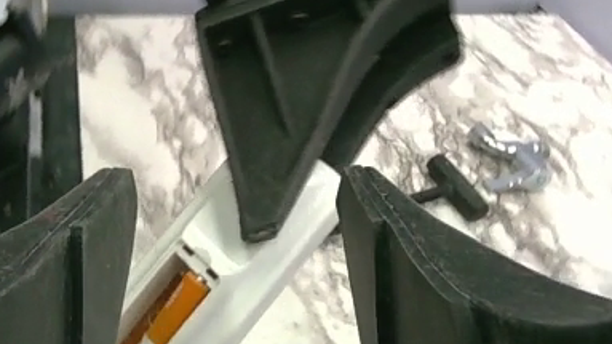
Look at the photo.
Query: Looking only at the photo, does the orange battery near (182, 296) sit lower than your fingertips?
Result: Yes
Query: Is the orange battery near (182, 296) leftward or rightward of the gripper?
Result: Left
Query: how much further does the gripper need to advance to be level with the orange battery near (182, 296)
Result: Around 0.7 cm
